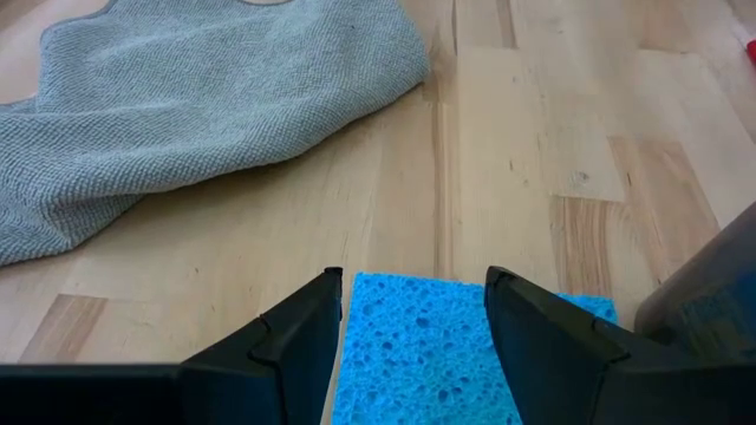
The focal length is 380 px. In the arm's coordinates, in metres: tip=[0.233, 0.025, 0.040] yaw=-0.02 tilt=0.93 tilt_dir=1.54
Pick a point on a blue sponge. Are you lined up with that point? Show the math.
Blue sponge: pixel (437, 355)
Where the gripper would land, going straight down: (406, 328)
Error right in the image ≈ 0.011 m
Error up in the image ≈ -0.011 m
Image right, in the arm's axes = (cos(yaw), sin(yaw)) = (cos(-0.02), sin(-0.02)) = (1.000, -0.020)
Image up, in the arm's axes = (-sin(yaw), cos(yaw)) = (0.020, 1.000)
Move = error right × image right + error up × image up = 0.011 × (1.000, -0.020) + (-0.011) × (0.020, 1.000) = (0.011, -0.011) m
Goal = tip + move = (0.233, 0.025) + (0.011, -0.011) = (0.244, 0.014) m
Distance to move = √(0.011² + (-0.011)²) = 0.016 m
Lined up (within 0.02 m)? 0.016 < 0.02, so yes
